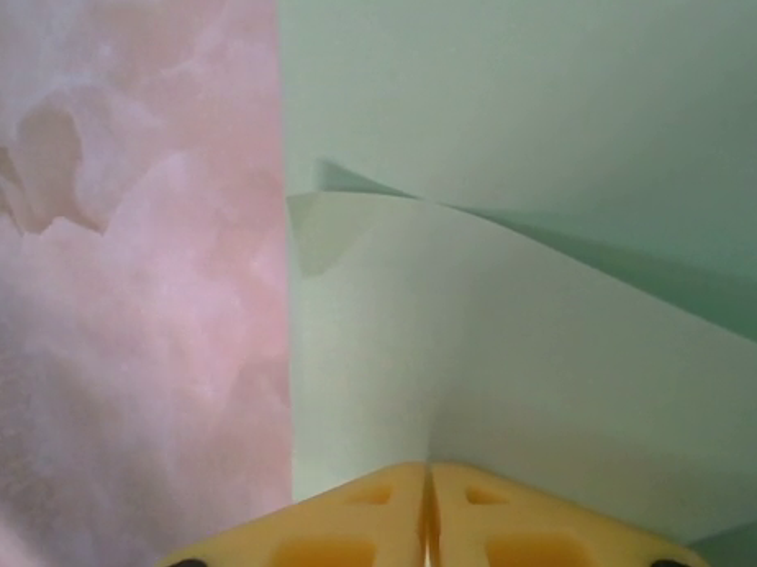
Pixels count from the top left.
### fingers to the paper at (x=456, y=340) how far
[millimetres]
25 millimetres

